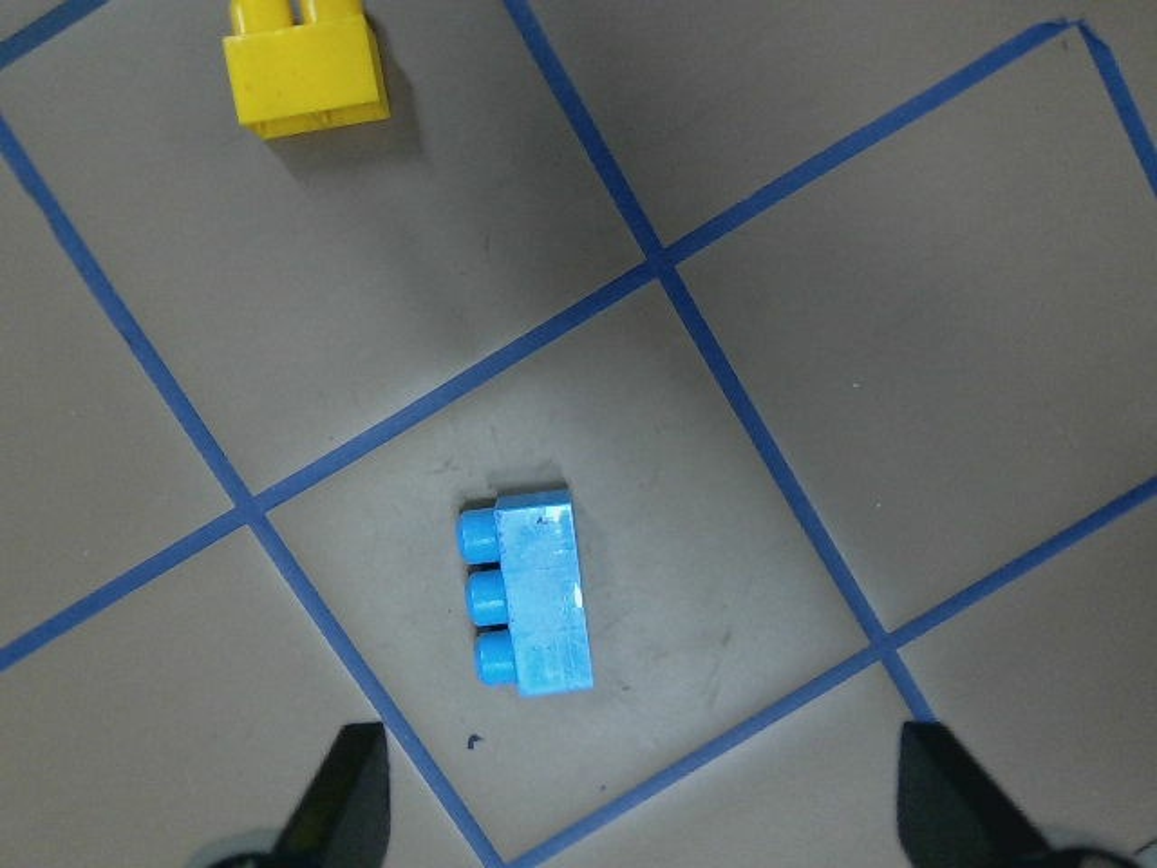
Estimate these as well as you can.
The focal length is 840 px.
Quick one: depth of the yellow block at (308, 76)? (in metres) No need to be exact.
0.35 m.
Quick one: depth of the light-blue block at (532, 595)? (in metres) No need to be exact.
0.39 m.
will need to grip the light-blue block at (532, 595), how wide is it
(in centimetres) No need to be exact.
6 cm.
